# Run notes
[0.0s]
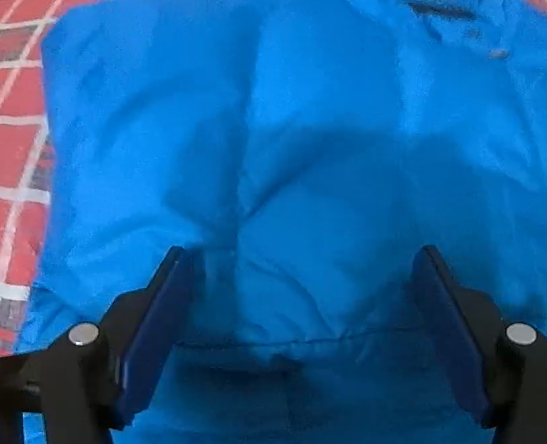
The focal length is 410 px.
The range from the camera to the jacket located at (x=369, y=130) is 16.5 centimeters.
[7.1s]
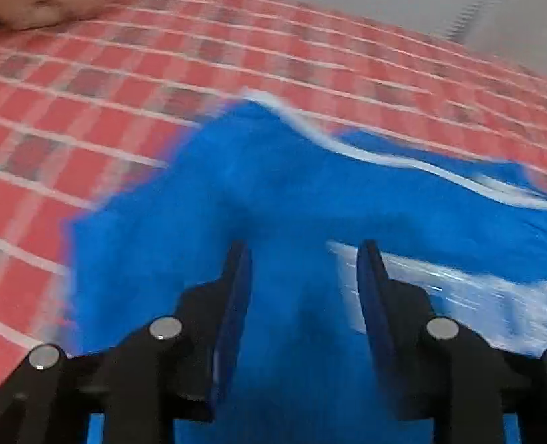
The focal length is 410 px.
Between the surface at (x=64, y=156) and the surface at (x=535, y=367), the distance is 29.8 centimeters.
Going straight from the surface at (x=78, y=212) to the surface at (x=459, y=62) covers 51.5 centimeters.
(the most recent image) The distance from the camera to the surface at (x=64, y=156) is 27.1 centimeters.
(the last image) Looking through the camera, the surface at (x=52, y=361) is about 7.1 centimeters away.
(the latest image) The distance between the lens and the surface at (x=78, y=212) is 24.5 centimeters.
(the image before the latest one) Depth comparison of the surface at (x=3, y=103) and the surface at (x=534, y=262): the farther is the surface at (x=3, y=103).
